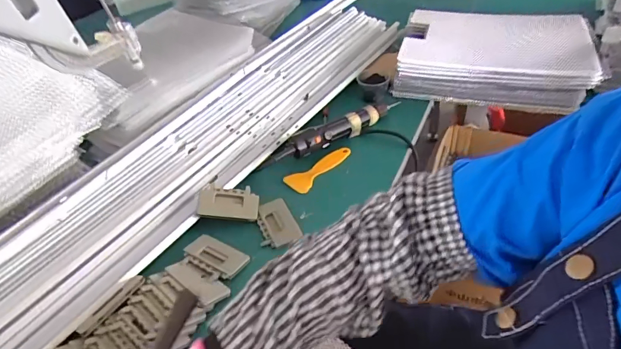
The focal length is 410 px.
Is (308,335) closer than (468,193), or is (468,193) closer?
(468,193)

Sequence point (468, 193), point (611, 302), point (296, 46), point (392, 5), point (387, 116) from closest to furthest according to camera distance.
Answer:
1. point (611, 302)
2. point (468, 193)
3. point (387, 116)
4. point (296, 46)
5. point (392, 5)

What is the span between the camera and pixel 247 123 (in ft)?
2.30

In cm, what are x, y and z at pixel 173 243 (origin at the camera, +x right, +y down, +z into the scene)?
(-19.2, 9.6, 57.5)

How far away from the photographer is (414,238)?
0.34m

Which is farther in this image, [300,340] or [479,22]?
[479,22]

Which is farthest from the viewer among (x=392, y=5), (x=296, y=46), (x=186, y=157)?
(x=392, y=5)

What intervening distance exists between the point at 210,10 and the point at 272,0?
0.15 m

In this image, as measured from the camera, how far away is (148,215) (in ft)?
1.92

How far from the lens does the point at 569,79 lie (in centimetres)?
65.5

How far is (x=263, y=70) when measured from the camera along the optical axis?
2.561 feet

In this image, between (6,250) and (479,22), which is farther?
(479,22)

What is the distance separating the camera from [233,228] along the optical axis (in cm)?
59.4

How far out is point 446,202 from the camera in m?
0.33

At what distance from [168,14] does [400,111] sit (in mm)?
525

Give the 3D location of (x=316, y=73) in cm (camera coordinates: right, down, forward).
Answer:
(1.3, -20.3, 81.1)

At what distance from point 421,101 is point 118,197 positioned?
55.7 cm

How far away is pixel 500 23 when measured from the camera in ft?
2.46

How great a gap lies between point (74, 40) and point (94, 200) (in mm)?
313

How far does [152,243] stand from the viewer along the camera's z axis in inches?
22.48

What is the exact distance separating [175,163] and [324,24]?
1.535ft

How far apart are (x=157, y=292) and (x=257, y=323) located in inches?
8.43

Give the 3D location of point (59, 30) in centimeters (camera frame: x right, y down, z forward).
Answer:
(-18.4, -10.5, 29.9)
